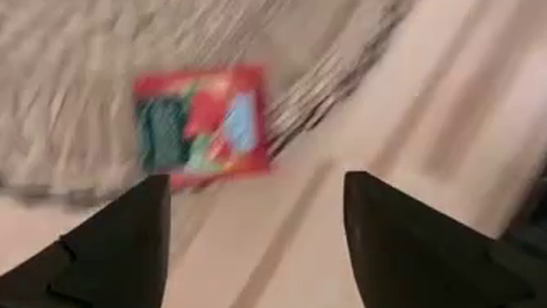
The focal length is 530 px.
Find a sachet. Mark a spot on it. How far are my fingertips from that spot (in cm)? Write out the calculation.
Where the fingertips would meet: at (262, 201), depth ~ 11.0 cm
Sachet: at (202, 123), depth ~ 30.5 cm
Forward = object depth - fingertip depth = 30.5 - 11.0 = 19.5 cm
Right of the fingertips ~ -1.6 cm
Down from the fingertips ~ -1.1 cm
Distance = sqrt(forward**2 + right**2 + down**2) = sqrt(19.5**2 + (-1.6)**2 + (-1.1)**2) = 19.6 cm
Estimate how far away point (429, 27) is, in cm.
33.9
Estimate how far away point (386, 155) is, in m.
0.345
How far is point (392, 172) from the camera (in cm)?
34.8
